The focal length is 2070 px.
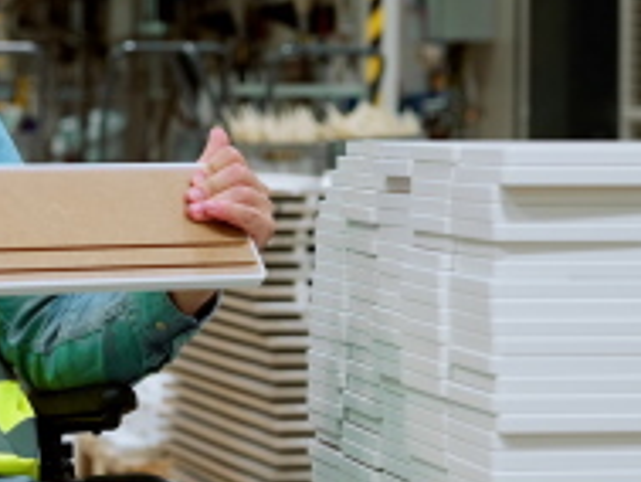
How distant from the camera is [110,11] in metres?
11.9

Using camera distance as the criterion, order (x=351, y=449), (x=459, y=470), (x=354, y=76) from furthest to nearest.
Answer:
1. (x=354, y=76)
2. (x=351, y=449)
3. (x=459, y=470)

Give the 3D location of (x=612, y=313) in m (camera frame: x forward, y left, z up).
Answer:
(2.26, -0.31, -0.08)

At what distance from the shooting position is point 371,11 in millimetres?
8136

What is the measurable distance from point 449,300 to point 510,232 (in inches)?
6.6

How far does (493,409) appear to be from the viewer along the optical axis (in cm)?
223

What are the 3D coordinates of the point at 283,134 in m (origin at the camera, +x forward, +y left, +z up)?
(6.95, 0.13, 0.36)

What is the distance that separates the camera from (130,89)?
11113mm

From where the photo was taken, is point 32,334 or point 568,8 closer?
point 32,334

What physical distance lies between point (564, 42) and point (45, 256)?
9.97 m

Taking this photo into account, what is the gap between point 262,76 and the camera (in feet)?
34.5

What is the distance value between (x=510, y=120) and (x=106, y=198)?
36.7 ft

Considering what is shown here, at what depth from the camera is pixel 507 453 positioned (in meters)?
2.24

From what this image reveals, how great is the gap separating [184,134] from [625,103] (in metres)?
3.22

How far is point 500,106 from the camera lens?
13466mm

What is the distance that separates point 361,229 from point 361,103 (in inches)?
226

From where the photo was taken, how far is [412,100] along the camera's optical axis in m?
12.8

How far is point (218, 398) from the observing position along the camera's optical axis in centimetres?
460

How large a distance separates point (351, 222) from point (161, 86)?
8199 mm

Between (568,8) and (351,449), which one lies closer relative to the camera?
(351,449)

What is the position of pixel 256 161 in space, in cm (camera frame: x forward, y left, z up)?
(690, 21, 27)

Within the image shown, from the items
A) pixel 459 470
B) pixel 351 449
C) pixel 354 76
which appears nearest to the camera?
pixel 459 470
